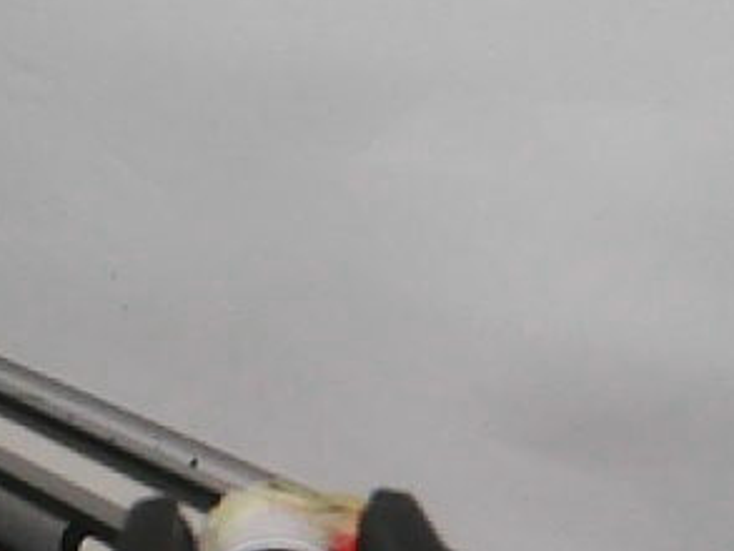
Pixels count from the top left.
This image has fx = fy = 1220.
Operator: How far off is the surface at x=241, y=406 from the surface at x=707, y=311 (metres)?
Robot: About 0.182m
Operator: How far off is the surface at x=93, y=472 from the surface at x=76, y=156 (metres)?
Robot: About 0.177m
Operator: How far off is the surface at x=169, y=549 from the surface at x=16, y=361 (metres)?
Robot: About 0.427m
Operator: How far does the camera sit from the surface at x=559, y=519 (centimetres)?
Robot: About 35.2cm
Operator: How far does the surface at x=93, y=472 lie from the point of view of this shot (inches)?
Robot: About 20.6in
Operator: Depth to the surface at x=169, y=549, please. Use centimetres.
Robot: About 9.8cm
